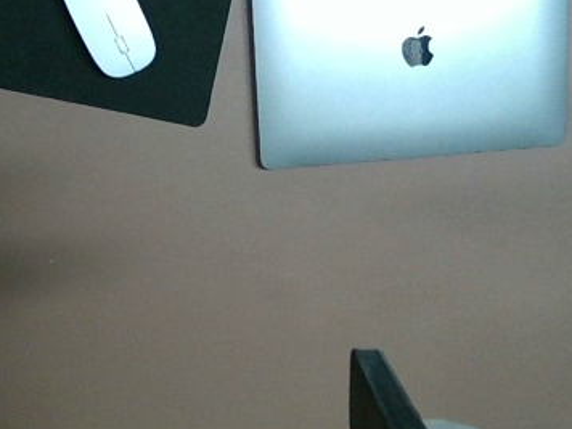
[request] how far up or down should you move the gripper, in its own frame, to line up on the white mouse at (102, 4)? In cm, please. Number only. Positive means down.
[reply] -13.8
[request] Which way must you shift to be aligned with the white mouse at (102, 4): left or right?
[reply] left
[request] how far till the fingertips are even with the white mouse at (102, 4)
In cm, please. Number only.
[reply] 38.7
